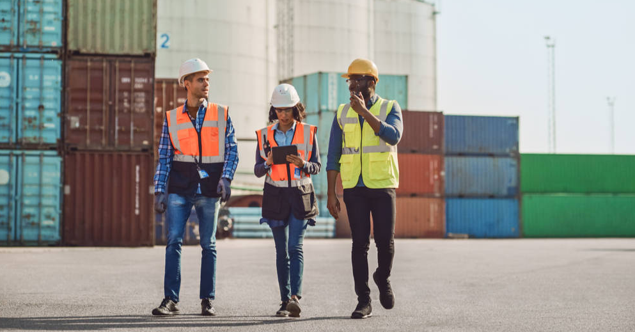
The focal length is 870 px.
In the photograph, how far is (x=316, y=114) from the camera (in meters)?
33.1

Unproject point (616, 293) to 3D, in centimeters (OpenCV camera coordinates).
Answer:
(318, 136, 929)

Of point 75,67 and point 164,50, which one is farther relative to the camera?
point 164,50

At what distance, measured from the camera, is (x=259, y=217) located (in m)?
29.9

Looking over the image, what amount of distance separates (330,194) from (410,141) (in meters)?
26.9

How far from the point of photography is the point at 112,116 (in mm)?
20980

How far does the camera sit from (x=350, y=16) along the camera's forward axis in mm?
48790

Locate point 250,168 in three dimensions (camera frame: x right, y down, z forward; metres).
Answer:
(-2.96, 0.11, 38.56)

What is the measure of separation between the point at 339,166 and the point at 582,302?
2.89m

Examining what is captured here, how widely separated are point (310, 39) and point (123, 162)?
2752 centimetres

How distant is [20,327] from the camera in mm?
6201

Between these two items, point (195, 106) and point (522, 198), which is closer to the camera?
point (195, 106)

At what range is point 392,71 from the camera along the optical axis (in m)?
56.6

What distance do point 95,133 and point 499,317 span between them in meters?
15.5

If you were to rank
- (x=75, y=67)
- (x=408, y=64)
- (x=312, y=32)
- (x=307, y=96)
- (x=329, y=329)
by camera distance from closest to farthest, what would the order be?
(x=329, y=329), (x=75, y=67), (x=307, y=96), (x=312, y=32), (x=408, y=64)

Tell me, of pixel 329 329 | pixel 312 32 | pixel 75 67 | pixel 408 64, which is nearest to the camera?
pixel 329 329

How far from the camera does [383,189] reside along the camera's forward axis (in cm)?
698

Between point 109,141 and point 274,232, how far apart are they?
47.8ft

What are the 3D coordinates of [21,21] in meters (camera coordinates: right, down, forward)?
(-7.02, -3.42, 20.48)

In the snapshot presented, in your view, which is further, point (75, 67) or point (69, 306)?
point (75, 67)

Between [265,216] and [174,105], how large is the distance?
16976 mm

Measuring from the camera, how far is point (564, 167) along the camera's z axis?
3814 centimetres

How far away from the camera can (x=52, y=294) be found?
28.6 ft
